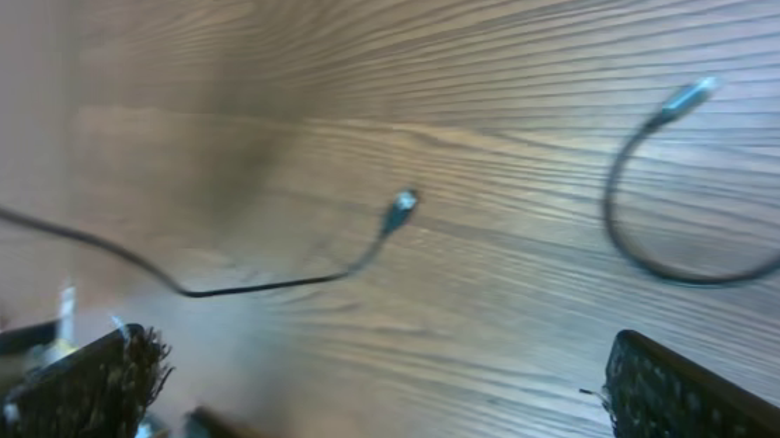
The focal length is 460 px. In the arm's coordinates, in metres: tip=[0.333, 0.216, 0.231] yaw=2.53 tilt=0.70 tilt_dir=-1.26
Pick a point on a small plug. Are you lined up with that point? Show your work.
Small plug: at (696, 93)
Spot straight below the gripper: (600, 230)
Error right in the image ≈ 0.051 m
Error up in the image ≈ 0.084 m
Image right, in the arm's axes = (cos(yaw), sin(yaw)) = (cos(2.53), sin(2.53)) = (-0.819, 0.574)
Image up, in the arm's axes = (-sin(yaw), cos(yaw)) = (-0.574, -0.819)
Move = error right * image right + error up * image up = 0.051 * (-0.819, 0.574) + 0.084 * (-0.574, -0.819) = (-0.090, -0.040) m
Target = tip + move = (0.333, 0.216) + (-0.090, -0.040) = (0.243, 0.176) m
Distance to move = sqrt((-0.090)^2 + (-0.040)^2) = 0.098 m
Lined up (within 0.02 m)? 0.098 >= 0.02, so no
